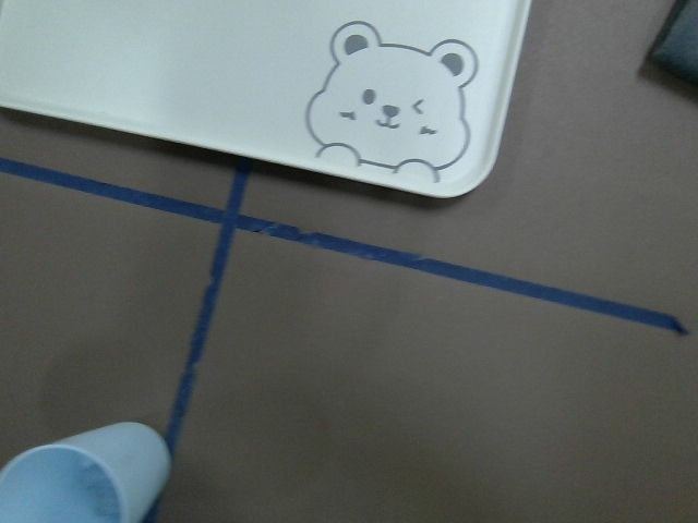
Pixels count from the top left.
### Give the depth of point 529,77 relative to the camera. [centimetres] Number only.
34.7

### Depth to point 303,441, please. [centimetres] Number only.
34.4

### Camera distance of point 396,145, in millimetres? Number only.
347

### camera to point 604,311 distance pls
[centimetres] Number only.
33.9

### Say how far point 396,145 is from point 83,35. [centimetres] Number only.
23.7

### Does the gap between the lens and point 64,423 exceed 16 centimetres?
Yep

